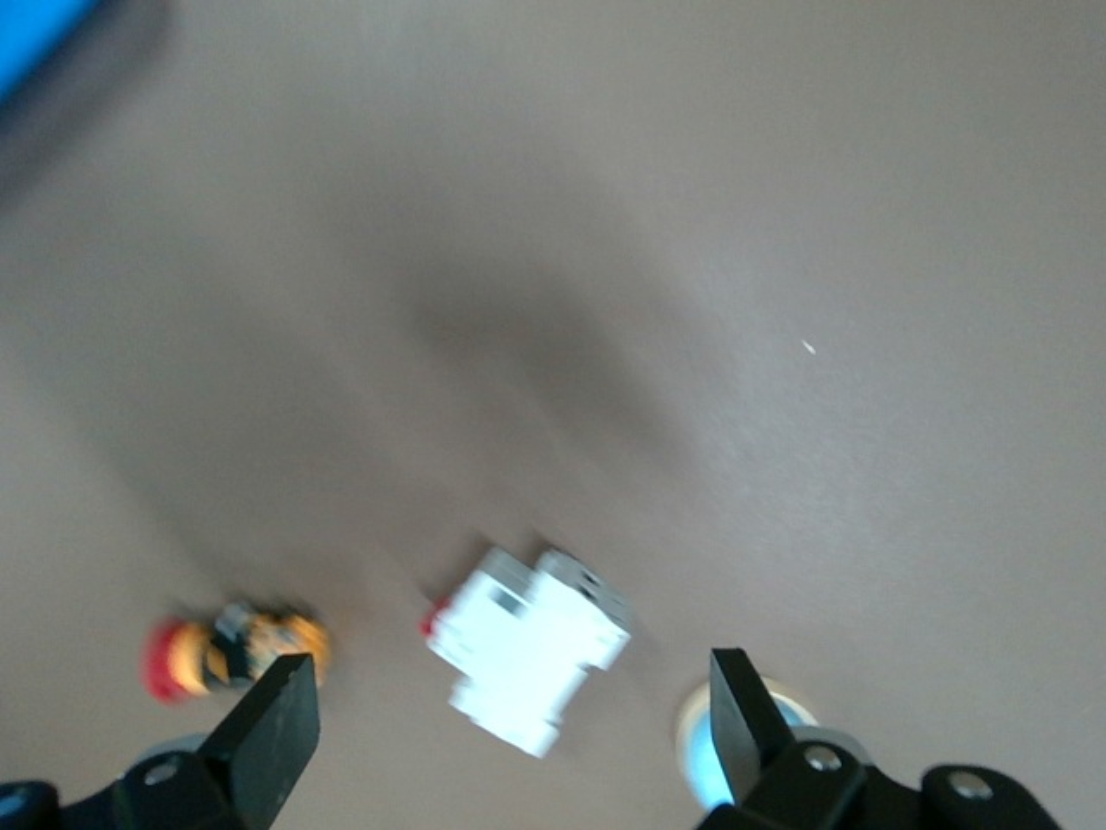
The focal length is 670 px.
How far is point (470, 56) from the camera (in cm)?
29.5
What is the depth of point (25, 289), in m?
0.336
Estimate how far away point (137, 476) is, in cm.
34.0
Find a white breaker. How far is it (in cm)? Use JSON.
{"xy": [524, 632], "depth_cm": 28.7}
